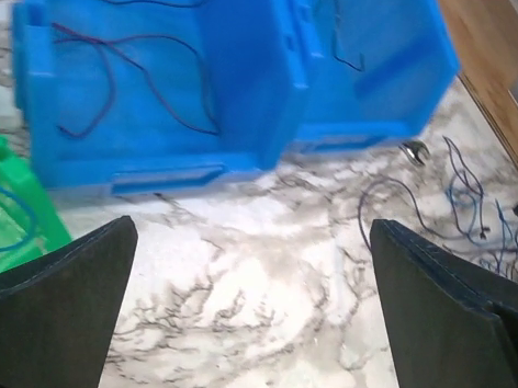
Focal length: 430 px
How far does the hand have to reach forward to get level with the blue bin located at (x=255, y=56) (m)? Roughly is fine. I'd say 0.17 m.
